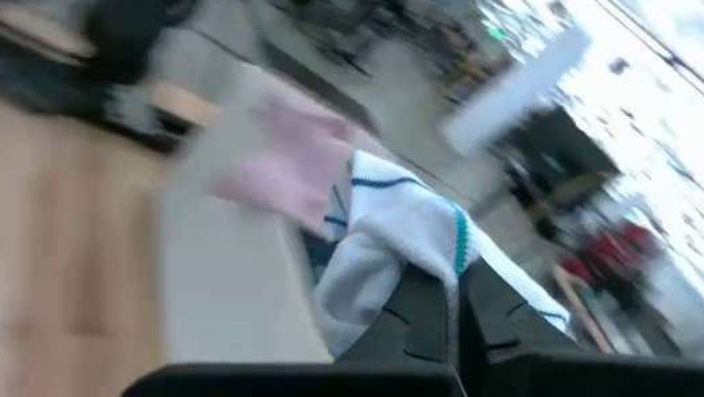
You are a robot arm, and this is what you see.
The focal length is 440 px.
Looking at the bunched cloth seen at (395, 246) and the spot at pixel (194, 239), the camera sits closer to the bunched cloth seen at (395, 246).
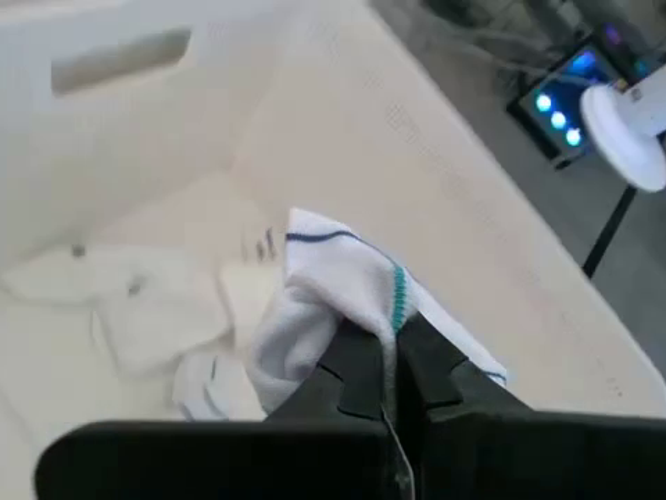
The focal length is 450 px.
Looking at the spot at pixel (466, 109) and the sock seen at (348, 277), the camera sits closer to the sock seen at (348, 277).
